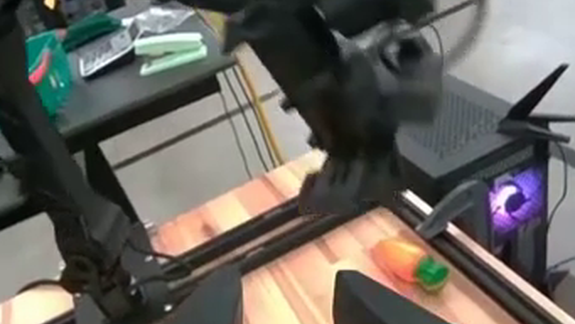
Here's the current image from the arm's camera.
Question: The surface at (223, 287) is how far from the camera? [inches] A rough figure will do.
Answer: 4in

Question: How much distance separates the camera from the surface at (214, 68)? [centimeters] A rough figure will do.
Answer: 92cm

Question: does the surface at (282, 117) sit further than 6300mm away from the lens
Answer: no

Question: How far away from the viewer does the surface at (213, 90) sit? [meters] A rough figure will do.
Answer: 0.97m

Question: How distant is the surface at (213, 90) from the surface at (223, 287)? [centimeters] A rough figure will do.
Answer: 90cm

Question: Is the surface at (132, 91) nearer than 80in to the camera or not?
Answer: yes

